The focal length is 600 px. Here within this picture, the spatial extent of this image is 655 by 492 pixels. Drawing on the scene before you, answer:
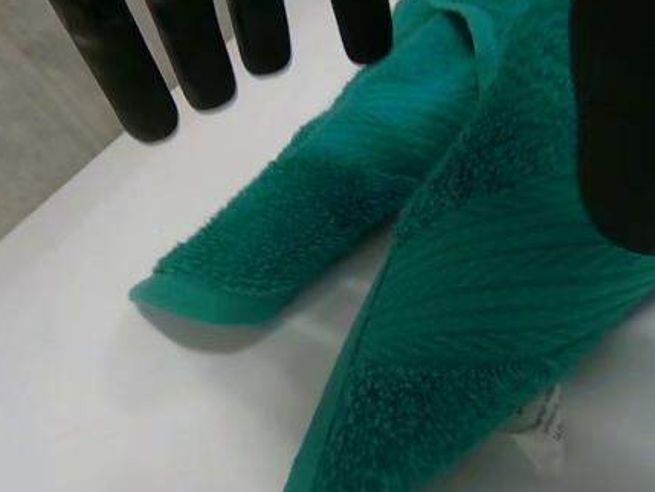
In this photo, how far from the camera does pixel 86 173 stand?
0.597 metres

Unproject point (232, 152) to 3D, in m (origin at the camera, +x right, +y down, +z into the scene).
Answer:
(-0.061, -0.061, 0.386)

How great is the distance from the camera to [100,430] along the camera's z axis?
246mm

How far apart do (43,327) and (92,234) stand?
0.093 metres

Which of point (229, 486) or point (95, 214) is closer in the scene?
point (229, 486)

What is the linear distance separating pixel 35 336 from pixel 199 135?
186mm

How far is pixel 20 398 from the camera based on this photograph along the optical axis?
0.305m

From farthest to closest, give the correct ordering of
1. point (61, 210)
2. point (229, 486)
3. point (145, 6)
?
point (145, 6), point (61, 210), point (229, 486)

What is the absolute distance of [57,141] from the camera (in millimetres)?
610

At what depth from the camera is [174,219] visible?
1.176 ft

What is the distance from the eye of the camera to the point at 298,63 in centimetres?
44.5

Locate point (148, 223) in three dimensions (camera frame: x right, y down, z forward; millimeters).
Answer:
(-110, -14, 376)

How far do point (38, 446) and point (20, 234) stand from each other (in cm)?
35.5

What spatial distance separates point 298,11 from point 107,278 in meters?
0.364

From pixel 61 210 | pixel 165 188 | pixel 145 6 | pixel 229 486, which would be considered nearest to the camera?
pixel 229 486

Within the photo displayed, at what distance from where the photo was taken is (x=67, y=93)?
60.7 cm

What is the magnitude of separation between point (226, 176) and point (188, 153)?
0.303 feet

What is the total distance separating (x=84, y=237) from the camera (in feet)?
1.417

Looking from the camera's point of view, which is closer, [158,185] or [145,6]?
[158,185]

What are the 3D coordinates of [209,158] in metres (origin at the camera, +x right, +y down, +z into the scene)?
(-0.079, -0.059, 0.402)

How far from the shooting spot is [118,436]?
23.7 centimetres

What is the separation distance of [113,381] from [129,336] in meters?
0.026
